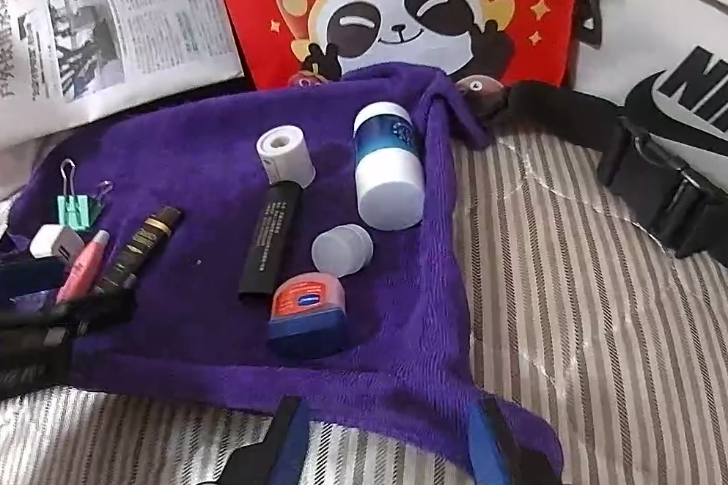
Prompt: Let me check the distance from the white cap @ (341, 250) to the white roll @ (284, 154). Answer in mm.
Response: Between the white cap @ (341, 250) and the white roll @ (284, 154), the distance is 78 mm.

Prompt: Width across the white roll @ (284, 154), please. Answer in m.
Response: The estimated width of the white roll @ (284, 154) is 0.027 m.

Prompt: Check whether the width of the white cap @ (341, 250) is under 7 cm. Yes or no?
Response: yes

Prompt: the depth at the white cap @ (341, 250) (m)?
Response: The camera sees the white cap @ (341, 250) at a depth of 0.206 m.

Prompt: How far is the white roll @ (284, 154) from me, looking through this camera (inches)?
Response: From the lens, the white roll @ (284, 154) is about 9.5 in away.

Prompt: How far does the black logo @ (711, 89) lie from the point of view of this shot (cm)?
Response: The black logo @ (711, 89) sits 18.3 cm from the camera.

